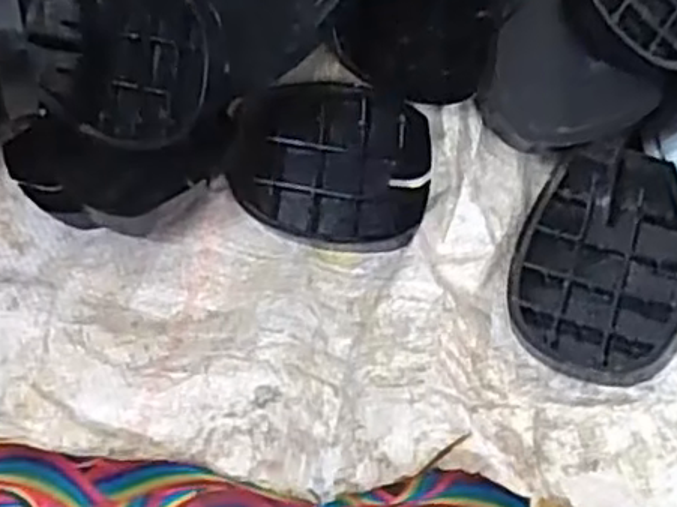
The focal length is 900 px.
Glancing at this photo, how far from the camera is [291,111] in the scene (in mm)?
506

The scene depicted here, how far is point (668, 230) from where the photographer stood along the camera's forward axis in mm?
461

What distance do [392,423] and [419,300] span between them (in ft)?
0.233

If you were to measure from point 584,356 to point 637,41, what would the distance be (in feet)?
0.544

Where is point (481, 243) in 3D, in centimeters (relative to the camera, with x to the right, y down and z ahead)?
(7.5, -0.5, 47.0)

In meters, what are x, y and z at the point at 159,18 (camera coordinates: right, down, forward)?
(-0.093, -0.123, 0.468)

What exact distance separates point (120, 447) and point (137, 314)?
8.2cm

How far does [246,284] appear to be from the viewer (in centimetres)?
47.6

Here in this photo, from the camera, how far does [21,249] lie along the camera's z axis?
491mm

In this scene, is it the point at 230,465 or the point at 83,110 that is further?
the point at 83,110

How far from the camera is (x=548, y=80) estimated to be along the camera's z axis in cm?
48.8

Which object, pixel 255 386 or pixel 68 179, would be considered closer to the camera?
pixel 255 386

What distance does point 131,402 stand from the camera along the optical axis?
42.1cm

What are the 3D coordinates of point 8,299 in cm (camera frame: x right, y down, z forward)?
(-16.9, 2.3, 45.6)

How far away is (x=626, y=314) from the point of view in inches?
17.44

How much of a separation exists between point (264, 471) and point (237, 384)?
1.81 inches

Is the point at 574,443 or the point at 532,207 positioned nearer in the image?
the point at 574,443

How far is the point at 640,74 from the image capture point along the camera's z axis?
47.7 cm

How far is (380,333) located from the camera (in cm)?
42.9

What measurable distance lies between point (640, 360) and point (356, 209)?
16.5 cm

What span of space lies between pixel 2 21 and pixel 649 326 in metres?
0.340
